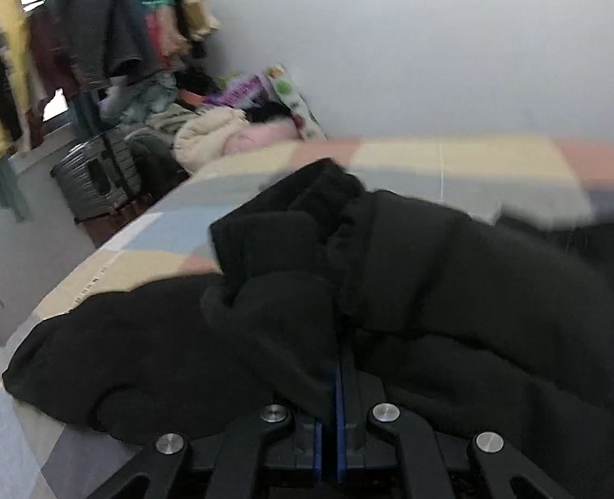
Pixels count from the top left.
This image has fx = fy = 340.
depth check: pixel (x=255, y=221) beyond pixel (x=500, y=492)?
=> Yes.
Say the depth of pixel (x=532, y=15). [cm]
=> 96.3
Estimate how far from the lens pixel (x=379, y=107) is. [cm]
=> 162.1
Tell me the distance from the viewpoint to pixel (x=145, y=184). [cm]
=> 172.6
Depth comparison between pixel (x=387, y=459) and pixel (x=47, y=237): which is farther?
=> pixel (x=47, y=237)
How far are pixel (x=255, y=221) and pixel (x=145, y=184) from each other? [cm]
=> 186.4
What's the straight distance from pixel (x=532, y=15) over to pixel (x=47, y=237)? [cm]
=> 291.7
